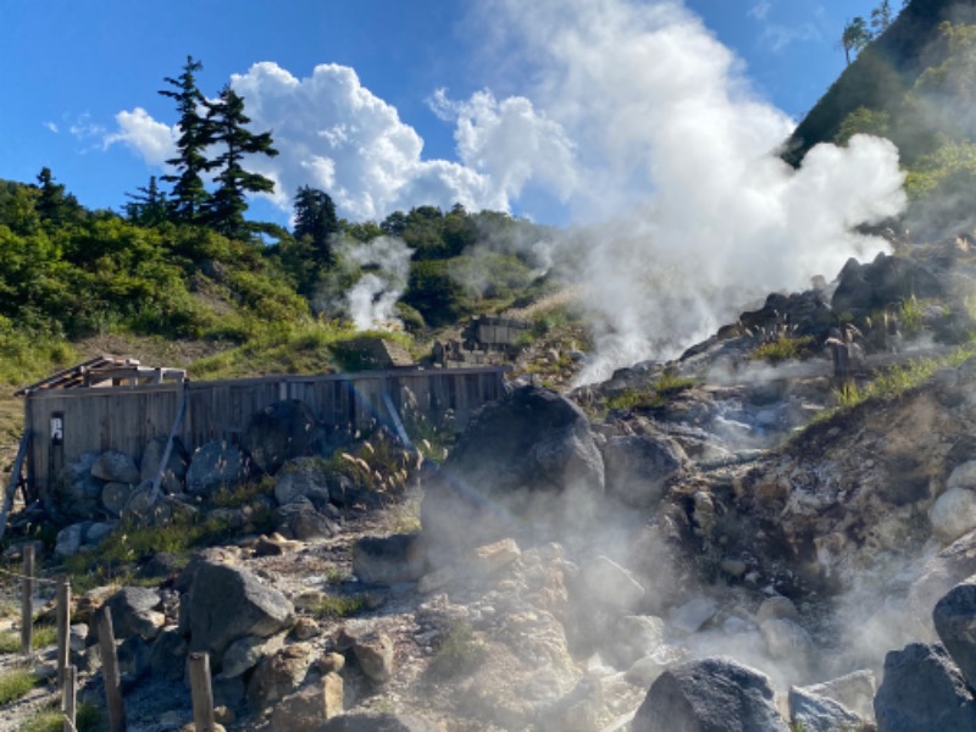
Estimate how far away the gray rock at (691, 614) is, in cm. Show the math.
Edge pixels: (671, 626), (717, 602)
True span ≈ 38.8 cm
Span in the image = sqrt((717 - 671)^2 + (626 - 602)^2) = 52 px
Focal length ≈ 820 px
Distance = focal length * true span / span in the image = 820 * 38.8 / 52 = 611.8 cm
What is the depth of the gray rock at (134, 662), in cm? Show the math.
Edge pixels: (134, 635), (134, 681)
True span ≈ 37.9 cm
Span in the image = 681 - 635 = 46 px
Distance = focal length * true span / span in the image = 820 * 37.9 / 46 = 675.6 cm
